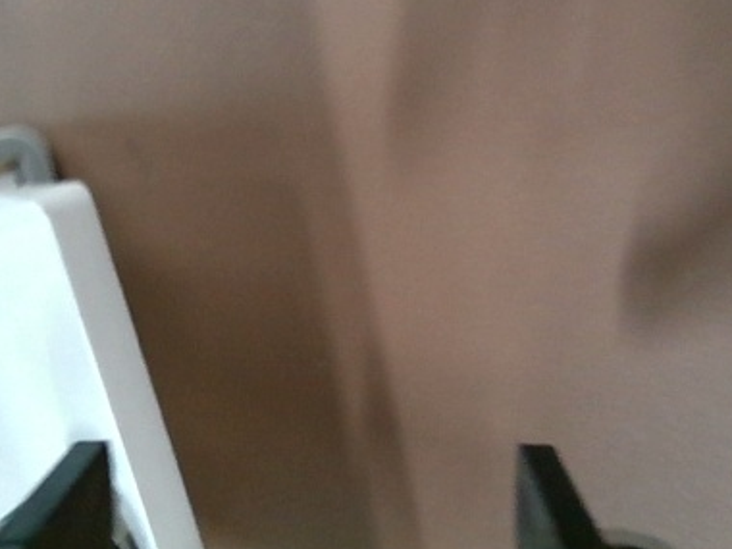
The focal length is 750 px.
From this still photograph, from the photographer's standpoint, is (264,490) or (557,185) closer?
(557,185)

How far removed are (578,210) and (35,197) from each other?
0.568ft

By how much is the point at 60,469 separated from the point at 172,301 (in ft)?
0.602

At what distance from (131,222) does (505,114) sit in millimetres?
205

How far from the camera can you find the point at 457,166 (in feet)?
0.618

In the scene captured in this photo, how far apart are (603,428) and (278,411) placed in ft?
0.459

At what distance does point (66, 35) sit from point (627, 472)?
0.273m

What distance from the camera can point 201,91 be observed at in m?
0.256

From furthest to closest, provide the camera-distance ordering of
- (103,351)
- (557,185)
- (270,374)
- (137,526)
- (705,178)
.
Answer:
(137,526) > (270,374) > (103,351) > (557,185) > (705,178)

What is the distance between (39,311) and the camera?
338 mm

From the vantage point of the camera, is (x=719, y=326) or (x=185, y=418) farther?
(x=185, y=418)

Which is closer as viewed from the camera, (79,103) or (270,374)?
(270,374)

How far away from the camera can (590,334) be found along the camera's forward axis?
0.586 ft

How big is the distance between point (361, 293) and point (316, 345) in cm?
3.5

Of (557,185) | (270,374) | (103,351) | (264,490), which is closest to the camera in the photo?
(557,185)

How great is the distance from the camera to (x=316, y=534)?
0.991 feet

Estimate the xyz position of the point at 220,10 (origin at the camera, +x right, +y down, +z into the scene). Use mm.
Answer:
(-47, -85, 233)

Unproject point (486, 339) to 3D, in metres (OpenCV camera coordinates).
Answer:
(0.032, 0.017, 0.202)

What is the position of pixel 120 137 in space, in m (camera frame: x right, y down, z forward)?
(-0.103, -0.057, 0.307)

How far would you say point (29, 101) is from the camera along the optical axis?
14.05 inches

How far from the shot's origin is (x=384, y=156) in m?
0.205

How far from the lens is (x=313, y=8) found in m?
0.204

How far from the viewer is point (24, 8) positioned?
330 millimetres
